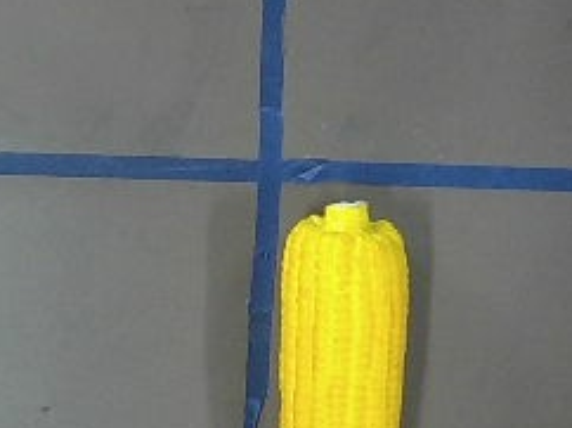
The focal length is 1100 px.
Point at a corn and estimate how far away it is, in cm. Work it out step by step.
Position in the image: (346, 282)
Opposite edges: (280, 419), (398, 422)
Apparent size = √((398 - 280)² + (422 - 419)²) = 118 px
Physical size ≈ 4.7 cm
Distance from the camera = focal length × physical size / apparent size = 1100 × 4.7 / 118 = 43.8 cm
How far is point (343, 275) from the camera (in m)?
0.43
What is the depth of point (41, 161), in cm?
46.6
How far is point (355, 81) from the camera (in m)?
0.46
